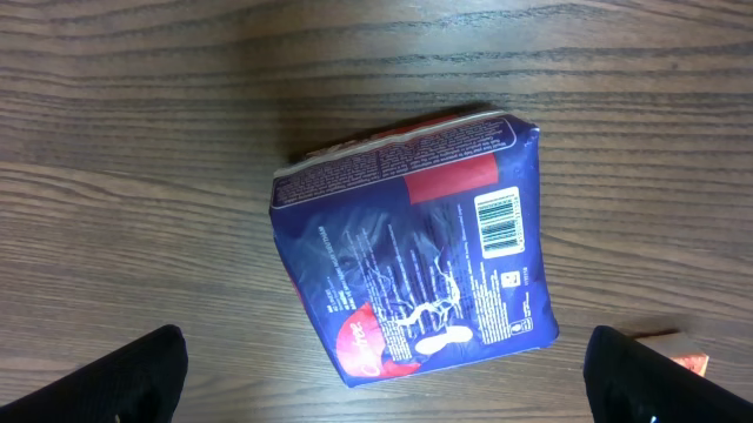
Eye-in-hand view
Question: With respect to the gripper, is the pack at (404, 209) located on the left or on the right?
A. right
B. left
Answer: A

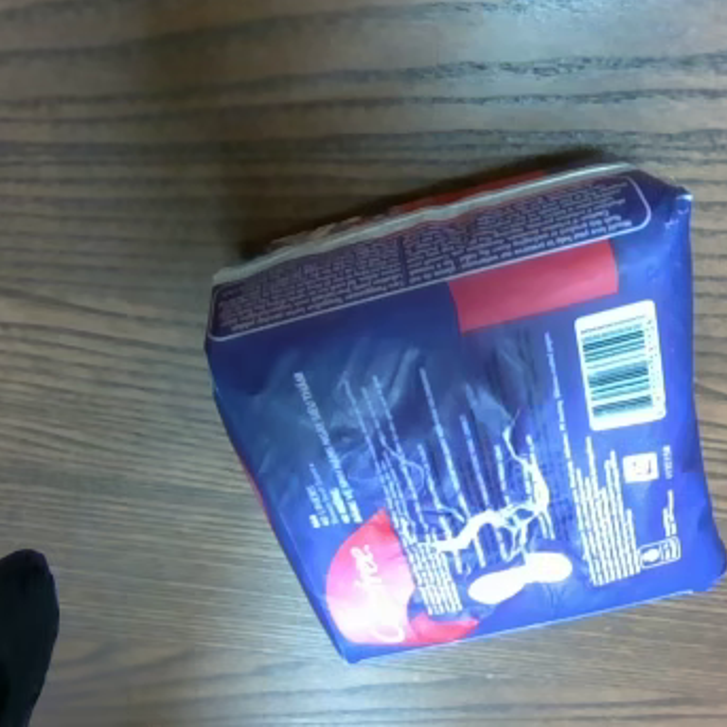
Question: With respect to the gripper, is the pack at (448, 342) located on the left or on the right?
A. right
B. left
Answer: A

